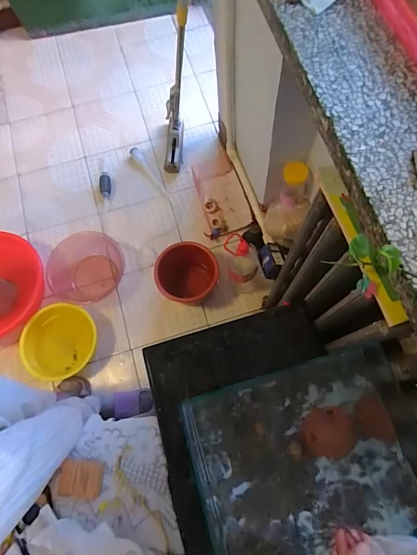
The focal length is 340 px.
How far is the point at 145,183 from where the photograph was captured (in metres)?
1.49

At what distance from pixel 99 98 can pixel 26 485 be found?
1.53 metres

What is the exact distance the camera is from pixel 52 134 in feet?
4.96

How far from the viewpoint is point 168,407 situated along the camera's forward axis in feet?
2.27

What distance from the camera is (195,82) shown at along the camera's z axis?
1.58 metres

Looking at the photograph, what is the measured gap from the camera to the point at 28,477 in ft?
1.83

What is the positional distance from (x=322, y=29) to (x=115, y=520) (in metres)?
0.91

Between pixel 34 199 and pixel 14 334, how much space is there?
55.6 centimetres

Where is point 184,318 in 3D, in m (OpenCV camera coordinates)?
(-0.088, 0.158, 1.302)

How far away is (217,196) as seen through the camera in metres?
1.37

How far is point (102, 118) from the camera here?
5.044 feet

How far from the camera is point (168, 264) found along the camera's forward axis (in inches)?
53.13

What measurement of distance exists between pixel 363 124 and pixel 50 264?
48.03 inches

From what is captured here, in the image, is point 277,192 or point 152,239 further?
point 152,239

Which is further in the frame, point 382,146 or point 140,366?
point 140,366

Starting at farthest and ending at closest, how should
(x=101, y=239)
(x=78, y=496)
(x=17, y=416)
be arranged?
1. (x=101, y=239)
2. (x=17, y=416)
3. (x=78, y=496)

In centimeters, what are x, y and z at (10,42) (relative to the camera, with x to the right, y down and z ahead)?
(-88.1, -105.1, 162.1)

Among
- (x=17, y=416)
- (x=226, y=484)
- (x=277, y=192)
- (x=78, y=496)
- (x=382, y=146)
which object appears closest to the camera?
(x=382, y=146)

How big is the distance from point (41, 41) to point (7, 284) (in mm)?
1140

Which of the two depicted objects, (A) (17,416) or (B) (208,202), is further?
(B) (208,202)

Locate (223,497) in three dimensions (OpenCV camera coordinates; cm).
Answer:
(2.6, 37.3, 56.8)

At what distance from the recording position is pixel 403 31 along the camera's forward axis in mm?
513

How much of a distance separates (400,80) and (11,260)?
1297mm
